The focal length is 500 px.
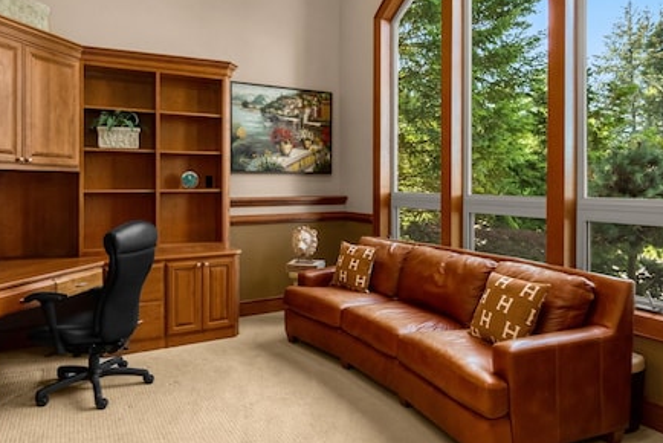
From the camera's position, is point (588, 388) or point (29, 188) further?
point (29, 188)

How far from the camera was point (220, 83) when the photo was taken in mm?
4415

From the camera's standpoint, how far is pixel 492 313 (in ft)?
9.16

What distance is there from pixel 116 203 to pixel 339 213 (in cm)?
229

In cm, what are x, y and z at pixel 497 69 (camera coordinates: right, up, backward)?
(130, 120, -384)

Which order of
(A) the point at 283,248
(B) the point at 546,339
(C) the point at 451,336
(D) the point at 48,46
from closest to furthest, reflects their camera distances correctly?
(B) the point at 546,339, (C) the point at 451,336, (D) the point at 48,46, (A) the point at 283,248

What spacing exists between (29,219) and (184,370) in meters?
1.74

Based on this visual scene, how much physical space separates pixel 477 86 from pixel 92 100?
3.24 m

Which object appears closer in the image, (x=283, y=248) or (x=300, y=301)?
(x=300, y=301)

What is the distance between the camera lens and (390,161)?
195 inches

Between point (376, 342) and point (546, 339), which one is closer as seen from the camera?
point (546, 339)

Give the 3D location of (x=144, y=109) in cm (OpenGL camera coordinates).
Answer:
(-163, 98, -424)

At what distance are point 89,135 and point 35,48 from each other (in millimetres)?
898

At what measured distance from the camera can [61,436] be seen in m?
2.65

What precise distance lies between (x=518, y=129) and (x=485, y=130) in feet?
1.10

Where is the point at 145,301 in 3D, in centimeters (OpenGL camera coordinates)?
(-146, -62, -393)

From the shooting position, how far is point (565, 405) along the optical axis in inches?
95.2

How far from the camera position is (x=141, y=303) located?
3.93 m

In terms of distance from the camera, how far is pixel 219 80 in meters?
4.40

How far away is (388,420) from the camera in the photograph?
9.35 feet

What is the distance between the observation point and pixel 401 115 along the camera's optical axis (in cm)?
484

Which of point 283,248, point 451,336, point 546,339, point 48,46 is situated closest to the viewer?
point 546,339

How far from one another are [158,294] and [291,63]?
2.71 metres
